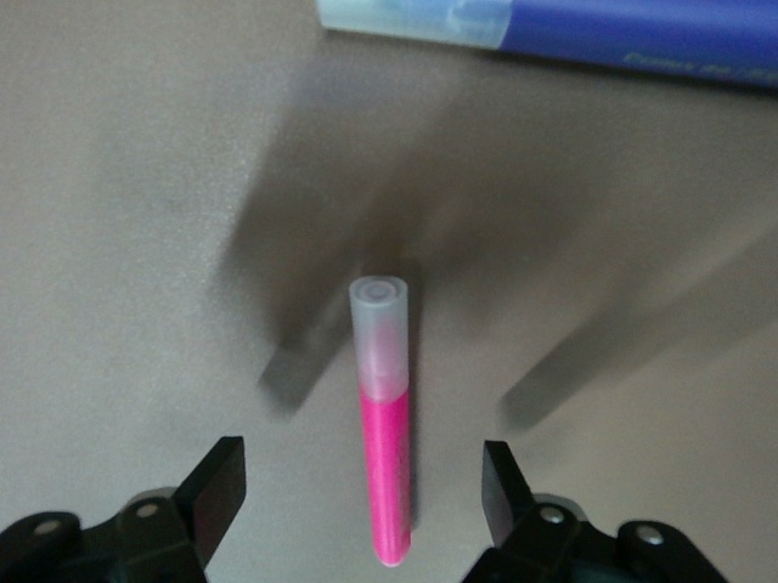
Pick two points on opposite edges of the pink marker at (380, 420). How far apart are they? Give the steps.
Actual size ≈ 1.6 cm
Opposite edges: (361, 421), (408, 420)
Apparent size = sqrt((408 - 361)^2 + (421 - 420)^2) = 47 px
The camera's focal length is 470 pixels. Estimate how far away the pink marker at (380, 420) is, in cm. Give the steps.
Distance from the camera = focal length * actual size / apparent size = 470 * 1.6 / 47 = 16.0 cm
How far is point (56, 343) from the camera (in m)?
0.158
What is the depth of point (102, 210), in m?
0.129
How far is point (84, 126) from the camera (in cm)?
11.6
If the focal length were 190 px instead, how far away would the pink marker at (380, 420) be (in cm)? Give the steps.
Distance from the camera = focal length * actual size / apparent size = 190 * 1.6 / 47 = 6.5 cm
